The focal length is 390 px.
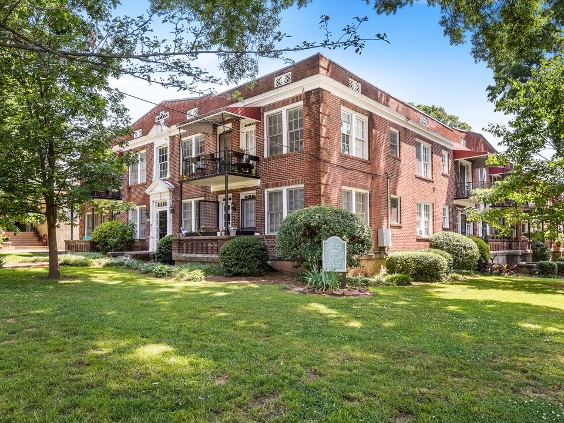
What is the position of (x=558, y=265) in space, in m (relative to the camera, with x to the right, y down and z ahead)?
(15.27, 2.97, 21.94)

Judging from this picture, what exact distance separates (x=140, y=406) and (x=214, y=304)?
179 inches

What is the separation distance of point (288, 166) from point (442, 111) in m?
29.6

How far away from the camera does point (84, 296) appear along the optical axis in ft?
27.5

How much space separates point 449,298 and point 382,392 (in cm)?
711

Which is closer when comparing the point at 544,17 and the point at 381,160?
the point at 544,17

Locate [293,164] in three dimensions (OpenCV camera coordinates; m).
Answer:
(0.43, -1.77, 14.82)

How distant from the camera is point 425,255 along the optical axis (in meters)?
14.6

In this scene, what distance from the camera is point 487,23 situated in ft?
25.5

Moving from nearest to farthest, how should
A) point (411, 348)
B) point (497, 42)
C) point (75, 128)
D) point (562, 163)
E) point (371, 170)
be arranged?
1. point (411, 348)
2. point (497, 42)
3. point (75, 128)
4. point (562, 163)
5. point (371, 170)

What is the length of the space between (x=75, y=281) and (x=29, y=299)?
331 cm

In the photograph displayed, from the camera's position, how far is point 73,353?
4.48 m

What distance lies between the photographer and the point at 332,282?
10.3 meters

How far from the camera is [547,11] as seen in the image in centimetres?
880

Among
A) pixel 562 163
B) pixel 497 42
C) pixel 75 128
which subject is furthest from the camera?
pixel 562 163

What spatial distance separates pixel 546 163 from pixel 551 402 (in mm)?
12176

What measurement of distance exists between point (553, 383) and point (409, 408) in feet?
5.76

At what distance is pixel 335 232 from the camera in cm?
1191

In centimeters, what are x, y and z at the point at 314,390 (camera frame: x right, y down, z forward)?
(30, 165, 361)

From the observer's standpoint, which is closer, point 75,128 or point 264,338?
point 264,338

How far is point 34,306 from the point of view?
7.14m

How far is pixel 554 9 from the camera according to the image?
1005 centimetres

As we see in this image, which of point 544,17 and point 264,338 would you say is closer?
point 264,338
